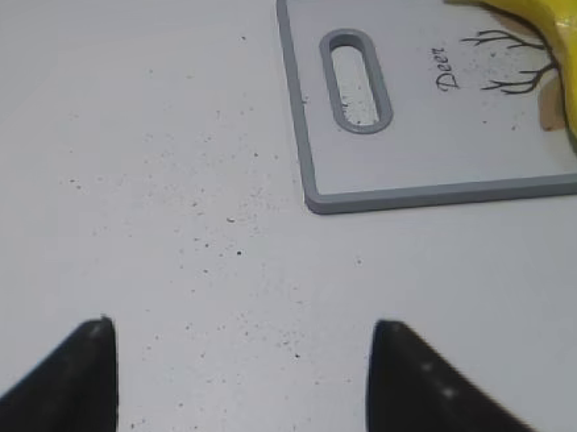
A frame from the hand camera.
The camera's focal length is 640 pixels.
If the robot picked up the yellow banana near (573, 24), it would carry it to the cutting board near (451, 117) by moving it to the left in the frame.
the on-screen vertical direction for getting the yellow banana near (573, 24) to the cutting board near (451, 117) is down
